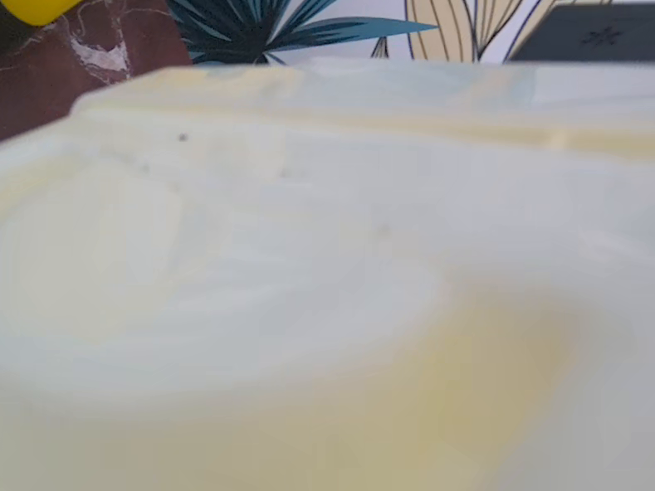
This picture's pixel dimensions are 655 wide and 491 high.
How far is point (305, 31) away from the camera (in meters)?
0.583

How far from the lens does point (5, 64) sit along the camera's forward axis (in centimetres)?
34.0

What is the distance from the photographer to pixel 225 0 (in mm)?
590

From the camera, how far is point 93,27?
1.415 ft

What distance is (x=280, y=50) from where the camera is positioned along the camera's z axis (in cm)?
59.6

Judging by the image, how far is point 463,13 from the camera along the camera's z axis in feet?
1.787

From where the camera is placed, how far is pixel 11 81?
34.3cm
